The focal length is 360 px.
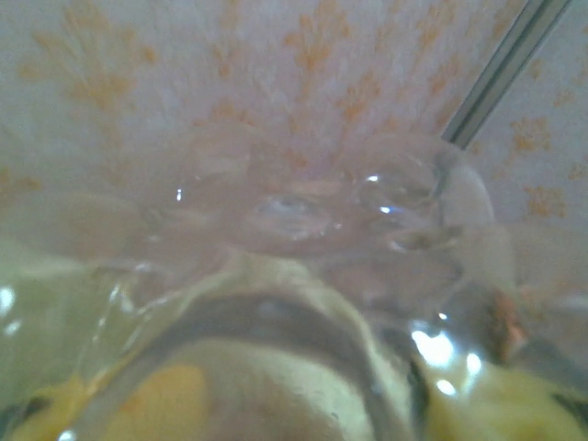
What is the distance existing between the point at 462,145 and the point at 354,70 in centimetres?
31.6

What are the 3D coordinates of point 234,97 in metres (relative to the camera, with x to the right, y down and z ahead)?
(-0.035, -0.080, 0.233)

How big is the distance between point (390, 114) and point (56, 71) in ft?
1.029

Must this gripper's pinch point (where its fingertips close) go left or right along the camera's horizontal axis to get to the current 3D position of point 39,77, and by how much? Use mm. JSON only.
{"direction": "left", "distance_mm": 110}

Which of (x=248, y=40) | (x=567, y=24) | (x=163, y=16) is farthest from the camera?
(x=567, y=24)

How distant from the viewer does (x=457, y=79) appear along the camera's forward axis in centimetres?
42.5

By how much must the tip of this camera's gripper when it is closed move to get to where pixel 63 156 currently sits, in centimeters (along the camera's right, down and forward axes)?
(-12.0, -6.9, 9.5)

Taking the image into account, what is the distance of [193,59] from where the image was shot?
7.70 inches

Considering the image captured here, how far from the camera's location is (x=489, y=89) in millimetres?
463

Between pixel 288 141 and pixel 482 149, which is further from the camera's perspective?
pixel 482 149

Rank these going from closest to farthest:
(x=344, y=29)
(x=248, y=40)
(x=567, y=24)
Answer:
(x=248, y=40), (x=344, y=29), (x=567, y=24)

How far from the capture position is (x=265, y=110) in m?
0.260

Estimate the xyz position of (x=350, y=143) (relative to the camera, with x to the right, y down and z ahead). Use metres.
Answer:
(0.063, -0.080, 0.375)

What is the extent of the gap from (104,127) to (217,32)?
0.079m

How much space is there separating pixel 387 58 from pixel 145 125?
21.2 centimetres

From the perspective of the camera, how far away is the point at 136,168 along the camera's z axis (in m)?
0.225

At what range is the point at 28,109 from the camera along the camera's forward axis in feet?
0.533

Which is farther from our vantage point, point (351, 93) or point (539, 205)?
point (539, 205)

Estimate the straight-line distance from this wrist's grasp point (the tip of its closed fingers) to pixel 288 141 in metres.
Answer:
0.235

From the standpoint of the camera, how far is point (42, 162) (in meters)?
0.184

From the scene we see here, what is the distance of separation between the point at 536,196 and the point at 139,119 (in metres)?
0.516

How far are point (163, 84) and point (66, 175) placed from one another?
0.241 ft

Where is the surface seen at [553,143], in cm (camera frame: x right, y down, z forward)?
(33.6, -9.9, 45.6)

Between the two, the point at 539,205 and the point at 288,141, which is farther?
the point at 539,205

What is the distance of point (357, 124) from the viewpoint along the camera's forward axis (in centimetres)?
35.6

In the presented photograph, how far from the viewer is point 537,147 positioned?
18.52 inches
